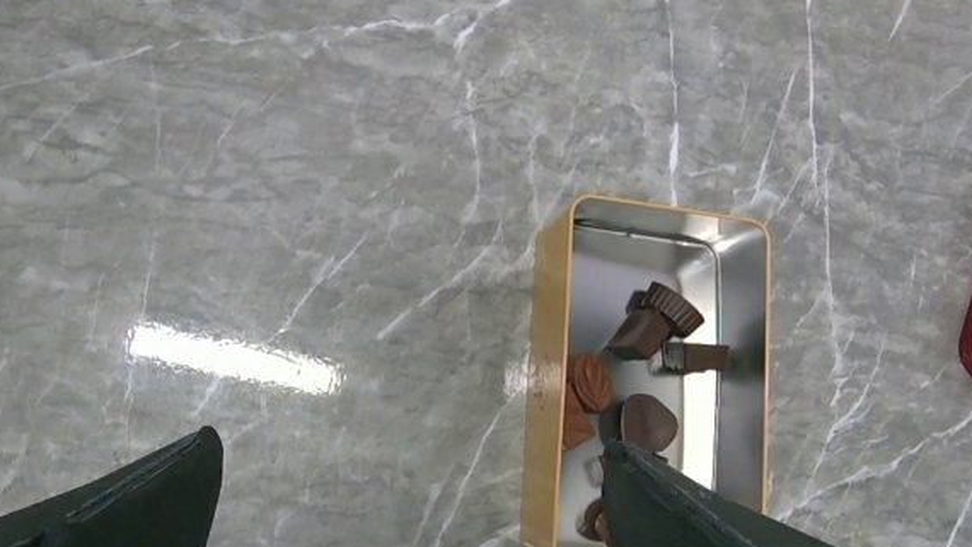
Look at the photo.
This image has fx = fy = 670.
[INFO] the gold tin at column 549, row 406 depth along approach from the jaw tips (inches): 4.9
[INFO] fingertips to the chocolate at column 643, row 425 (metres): 0.245
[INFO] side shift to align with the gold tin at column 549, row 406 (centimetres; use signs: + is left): -6.3
